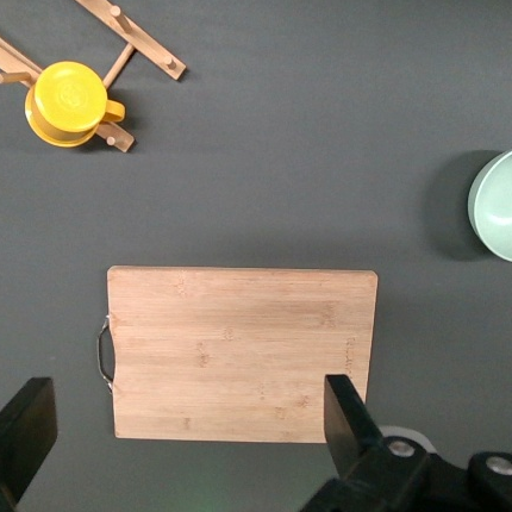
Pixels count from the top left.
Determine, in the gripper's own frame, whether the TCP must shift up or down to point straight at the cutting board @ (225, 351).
down
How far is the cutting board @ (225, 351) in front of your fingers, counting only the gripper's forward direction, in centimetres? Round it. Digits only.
41
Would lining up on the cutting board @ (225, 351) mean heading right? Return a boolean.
true
